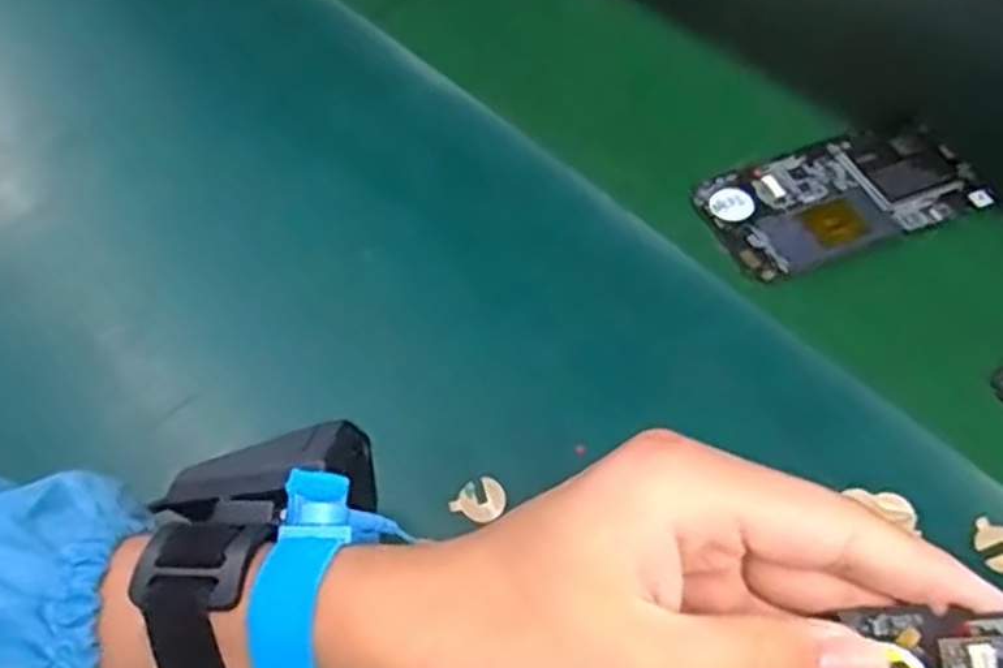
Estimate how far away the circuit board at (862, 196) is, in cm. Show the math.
Edges: (717, 240), (960, 159)
Physical size ≈ 12.0 cm
Size in pixels = √((960 - 717)² + (240 - 159)²) = 256 px
Focal length ≈ 900 px
Depth = focal length · physical size / size in pixels = 900 · 12.0 / 256 = 42.2 cm
